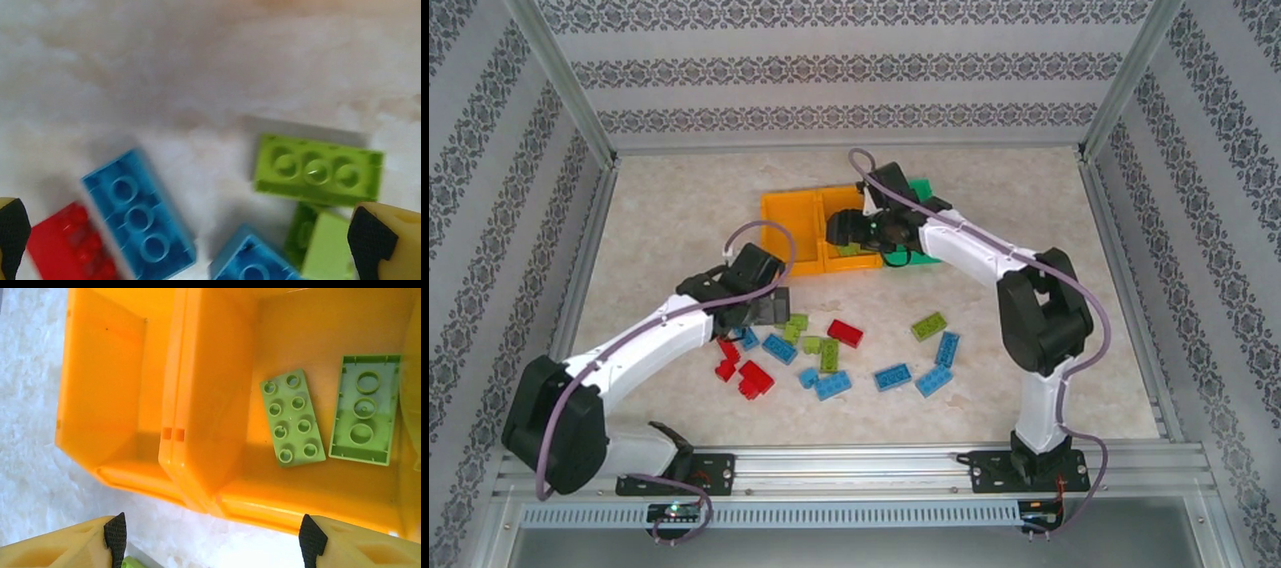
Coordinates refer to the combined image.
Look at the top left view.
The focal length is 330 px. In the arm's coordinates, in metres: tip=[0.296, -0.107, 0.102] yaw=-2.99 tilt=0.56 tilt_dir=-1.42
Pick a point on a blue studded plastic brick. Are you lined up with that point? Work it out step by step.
Blue studded plastic brick: at (139, 226)
Spot straight below the gripper: (185, 174)
Offset right in the image: about -0.023 m
Offset up in the image: about -0.024 m
Image right, in the arm's axes = (cos(yaw), sin(yaw)) = (cos(-2.99), sin(-2.99)) = (-0.989, -0.151)
Image up, in the arm's axes = (-sin(yaw), cos(yaw)) = (0.151, -0.989)
Move = offset right * image right + offset up * image up = -0.023 * (-0.989, -0.151) + (-0.024) * (0.151, -0.989) = (0.019, 0.027) m
Goal = tip + move = (0.296, -0.107) + (0.019, 0.027) = (0.315, -0.080) m
Distance to move = sqrt(0.019^2 + 0.027^2) = 0.033 m
Lined up (within 0.02 m)? 0.033 >= 0.02, so no
